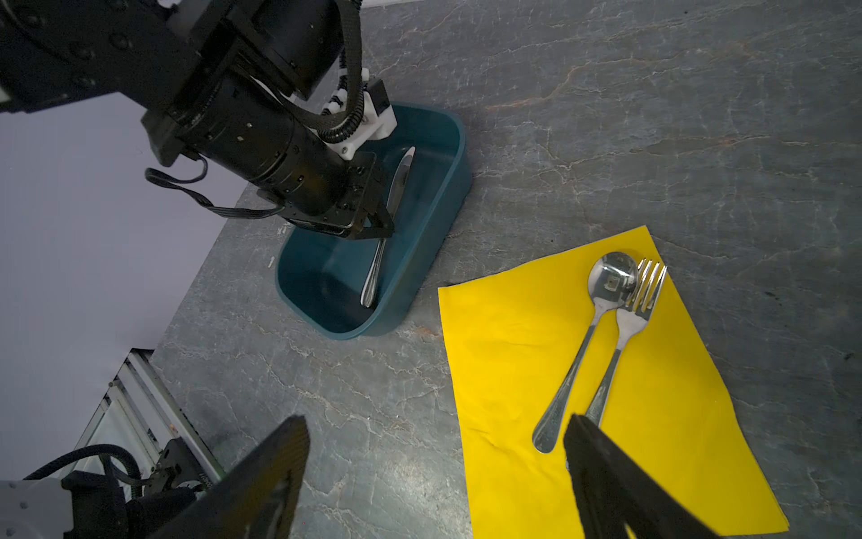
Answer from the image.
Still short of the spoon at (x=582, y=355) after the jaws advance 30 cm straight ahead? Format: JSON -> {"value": false}
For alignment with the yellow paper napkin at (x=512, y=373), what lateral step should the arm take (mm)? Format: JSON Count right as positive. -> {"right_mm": 71}
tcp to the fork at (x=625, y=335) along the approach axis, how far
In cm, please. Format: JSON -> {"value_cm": 12.8}
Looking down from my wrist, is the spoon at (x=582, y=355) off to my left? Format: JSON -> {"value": false}
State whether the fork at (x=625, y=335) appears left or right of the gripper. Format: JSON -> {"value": "right"}
